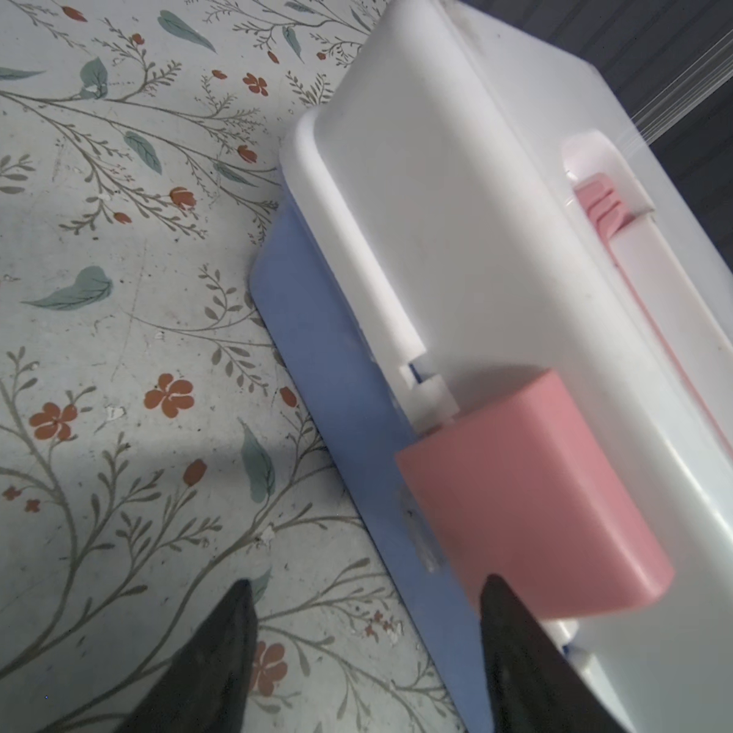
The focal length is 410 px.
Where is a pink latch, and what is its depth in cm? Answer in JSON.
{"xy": [531, 512], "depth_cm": 9.5}
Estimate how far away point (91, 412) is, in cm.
14.1
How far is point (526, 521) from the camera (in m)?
0.097
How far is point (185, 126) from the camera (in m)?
0.213
